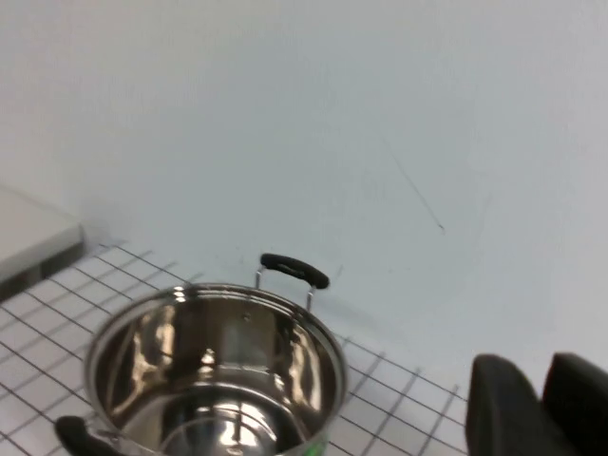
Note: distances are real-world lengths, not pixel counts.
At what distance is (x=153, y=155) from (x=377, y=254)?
331 mm

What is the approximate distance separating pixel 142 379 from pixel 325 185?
0.939ft

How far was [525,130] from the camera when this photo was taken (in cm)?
53.2

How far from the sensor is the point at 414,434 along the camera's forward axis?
0.643 metres

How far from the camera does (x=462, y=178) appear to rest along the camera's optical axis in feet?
1.904

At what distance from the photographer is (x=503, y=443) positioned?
84mm

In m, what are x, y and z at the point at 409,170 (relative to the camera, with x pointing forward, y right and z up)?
(0.604, 0.113, 0.073)

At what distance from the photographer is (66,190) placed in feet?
2.920

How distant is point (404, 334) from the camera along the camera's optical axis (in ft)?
2.295

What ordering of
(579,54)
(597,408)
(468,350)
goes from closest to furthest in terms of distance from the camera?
(597,408) < (579,54) < (468,350)

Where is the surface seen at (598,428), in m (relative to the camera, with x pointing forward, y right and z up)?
(0.098, 0.050, -0.032)

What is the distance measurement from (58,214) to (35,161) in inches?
3.40

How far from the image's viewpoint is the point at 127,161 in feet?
2.620

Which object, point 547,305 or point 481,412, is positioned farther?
point 547,305

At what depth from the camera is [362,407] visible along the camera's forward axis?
66.7 centimetres

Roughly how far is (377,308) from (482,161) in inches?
8.93

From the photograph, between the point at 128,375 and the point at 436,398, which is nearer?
the point at 128,375
